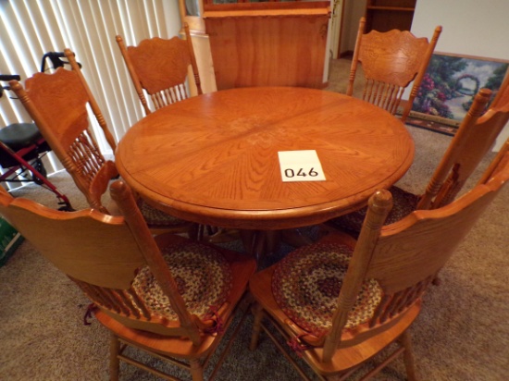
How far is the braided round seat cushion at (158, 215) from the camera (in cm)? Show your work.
Opposite edges: (136, 198), (185, 224)
Physical size ≈ 25.2 cm
Size in pixels = sqrt((185 - 136)^2 + (224 - 198)^2) = 55 px
Focal length ≈ 300 px
Distance = focal length * physical size / size in pixels = 300 * 25.2 / 55 = 137.5 cm
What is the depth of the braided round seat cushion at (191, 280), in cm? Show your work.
Opposite edges: (132, 283), (231, 284)
Physical size ≈ 34.8 cm
Size in pixels = sqrt((231 - 132)^2 + (284 - 283)^2) = 99 px
Distance = focal length * physical size / size in pixels = 300 * 34.8 / 99 = 105.5 cm
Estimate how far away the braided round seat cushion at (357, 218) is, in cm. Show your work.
Opposite edges: (327, 223), (420, 197)
Physical size ≈ 41.5 cm
Size in pixels = sqrt((420 - 327)^2 + (223 - 197)^2) = 97 px
Distance = focal length * physical size / size in pixels = 300 * 41.5 / 97 = 128.4 cm
